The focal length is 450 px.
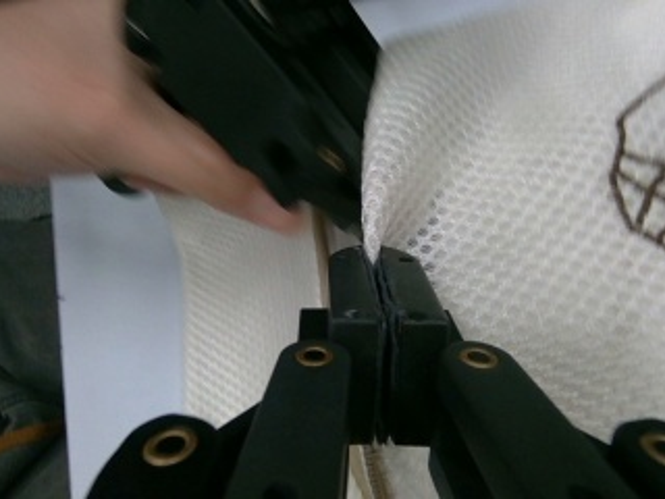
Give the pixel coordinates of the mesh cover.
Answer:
[528,240]

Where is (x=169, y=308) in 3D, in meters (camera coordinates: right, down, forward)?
(-0.078, 0.028, 0.214)

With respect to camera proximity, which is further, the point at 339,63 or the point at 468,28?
the point at 468,28

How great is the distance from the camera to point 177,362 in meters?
0.202

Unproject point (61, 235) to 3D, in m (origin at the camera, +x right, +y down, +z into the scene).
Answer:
(-0.145, -0.007, 0.238)

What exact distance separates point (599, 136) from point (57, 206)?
0.261 meters

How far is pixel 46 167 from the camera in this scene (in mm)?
140

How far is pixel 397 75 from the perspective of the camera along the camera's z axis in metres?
0.149

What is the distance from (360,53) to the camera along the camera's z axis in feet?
0.492

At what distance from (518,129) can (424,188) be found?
0.155 ft

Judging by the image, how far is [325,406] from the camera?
60 mm

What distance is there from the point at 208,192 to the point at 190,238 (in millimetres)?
71

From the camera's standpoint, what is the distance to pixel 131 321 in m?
0.213

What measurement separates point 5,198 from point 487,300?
3.970 feet

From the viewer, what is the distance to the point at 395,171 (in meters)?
0.131

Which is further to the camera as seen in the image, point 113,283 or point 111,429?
point 113,283

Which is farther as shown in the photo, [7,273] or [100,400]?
[7,273]

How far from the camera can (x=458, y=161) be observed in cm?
15.5
